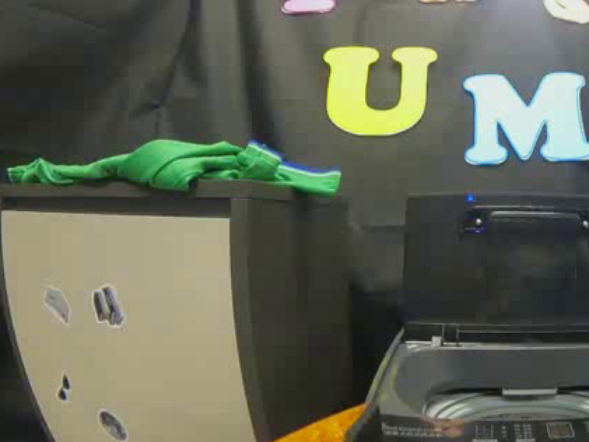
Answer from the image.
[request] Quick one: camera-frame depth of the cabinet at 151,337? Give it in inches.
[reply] About 15.5 inches.
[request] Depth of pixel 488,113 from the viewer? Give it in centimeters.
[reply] About 110.5 centimeters.
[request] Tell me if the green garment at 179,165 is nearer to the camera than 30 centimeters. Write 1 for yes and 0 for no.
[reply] 0
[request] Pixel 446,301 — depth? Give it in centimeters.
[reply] About 61.1 centimeters.
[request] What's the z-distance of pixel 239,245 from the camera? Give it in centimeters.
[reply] About 37.0 centimeters.
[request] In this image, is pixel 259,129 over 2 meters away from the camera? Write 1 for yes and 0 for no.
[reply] 0
